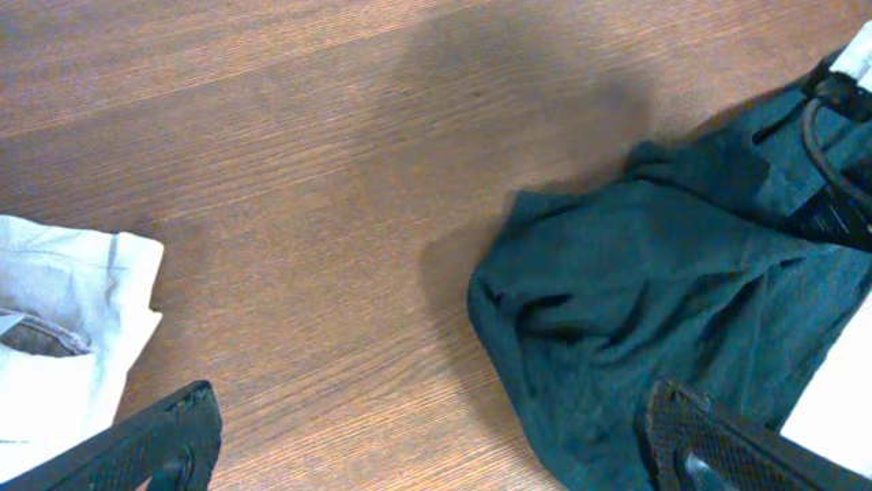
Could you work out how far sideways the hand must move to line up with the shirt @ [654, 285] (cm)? right 16.7 cm
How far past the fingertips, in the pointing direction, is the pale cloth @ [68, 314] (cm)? 15.7 cm
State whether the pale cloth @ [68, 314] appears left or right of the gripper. left
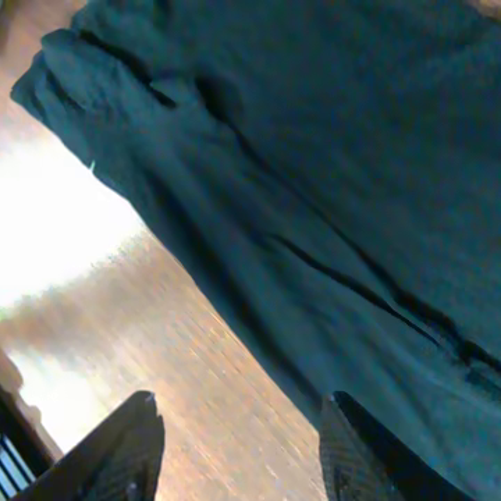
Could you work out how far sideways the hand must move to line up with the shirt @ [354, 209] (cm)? right 7.5 cm
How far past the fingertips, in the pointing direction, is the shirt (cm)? 21.0 cm
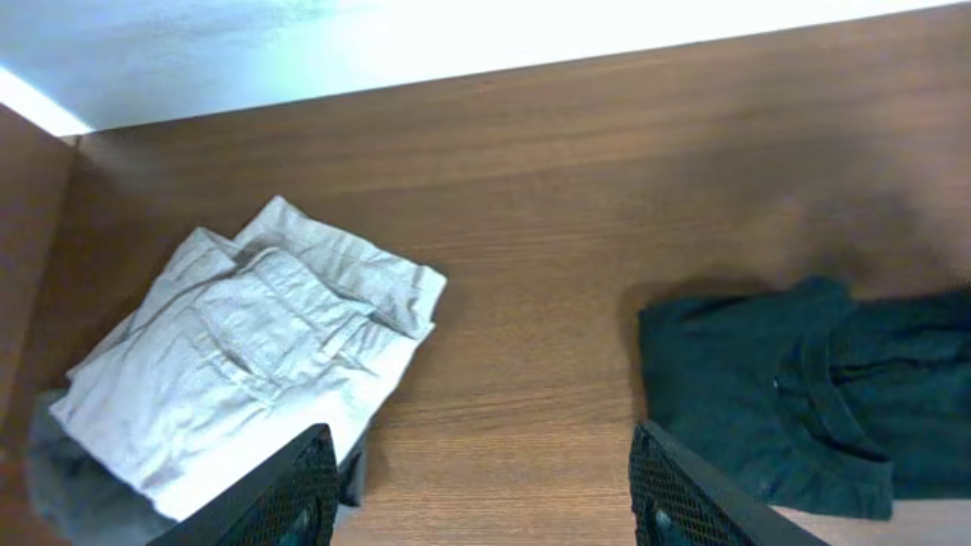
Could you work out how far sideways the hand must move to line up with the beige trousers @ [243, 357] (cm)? left 21.3 cm
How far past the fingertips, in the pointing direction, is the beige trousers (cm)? 28.2 cm
